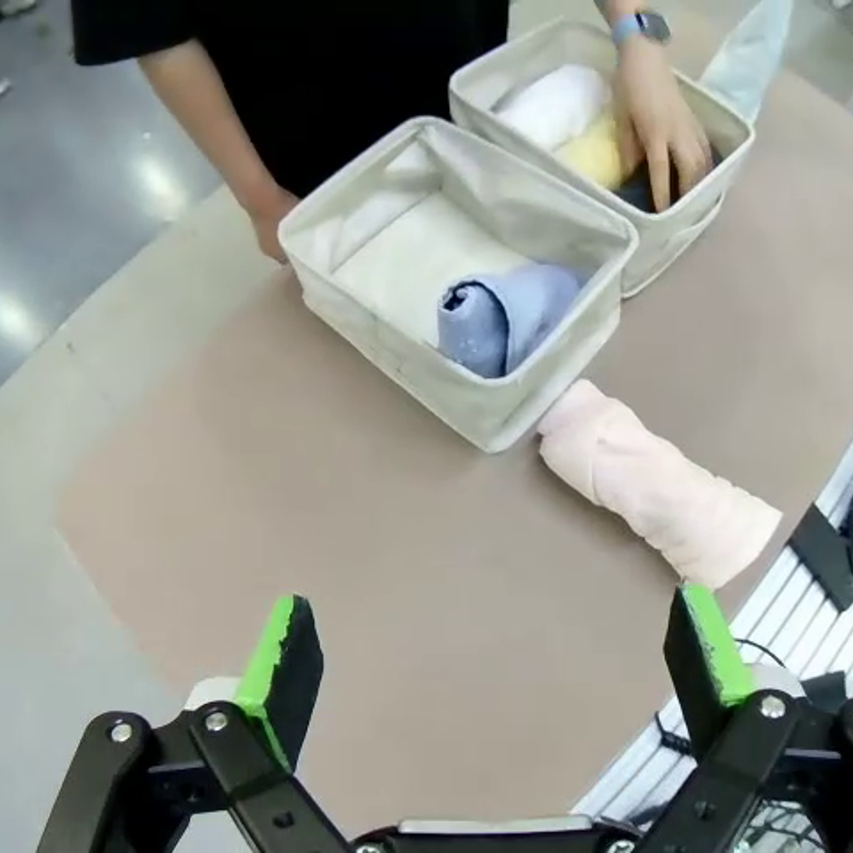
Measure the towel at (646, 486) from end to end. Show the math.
True span ≈ 22.4 cm
Opposite edges: (546, 417), (754, 560)
Span in pixels = √((754 - 546)² + (560 - 417)²) = 252 px
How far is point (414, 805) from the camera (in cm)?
50.1
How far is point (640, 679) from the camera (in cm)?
54.4
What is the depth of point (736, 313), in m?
0.672
